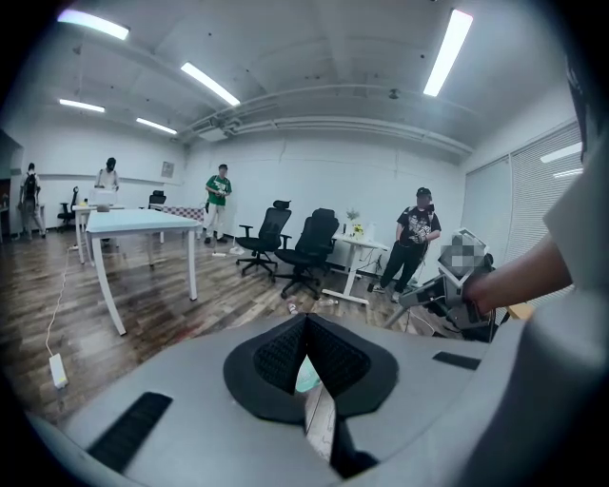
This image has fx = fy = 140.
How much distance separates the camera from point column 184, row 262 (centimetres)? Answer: Around 176.1 cm.
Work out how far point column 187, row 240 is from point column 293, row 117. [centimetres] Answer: Around 271.7 cm.
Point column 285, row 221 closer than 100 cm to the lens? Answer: No.
